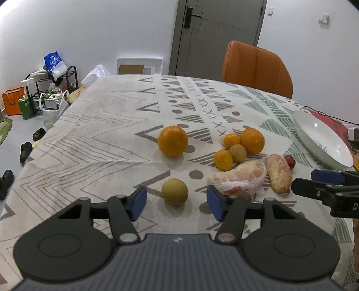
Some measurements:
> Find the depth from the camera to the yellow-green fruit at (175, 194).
It's 158mm away.
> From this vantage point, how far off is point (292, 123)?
Point (292, 123) sits about 362mm away.
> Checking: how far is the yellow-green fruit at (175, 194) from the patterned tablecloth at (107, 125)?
approx 162mm
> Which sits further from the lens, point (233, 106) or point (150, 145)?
It's point (233, 106).
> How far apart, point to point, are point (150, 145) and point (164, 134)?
Estimated: 32mm.
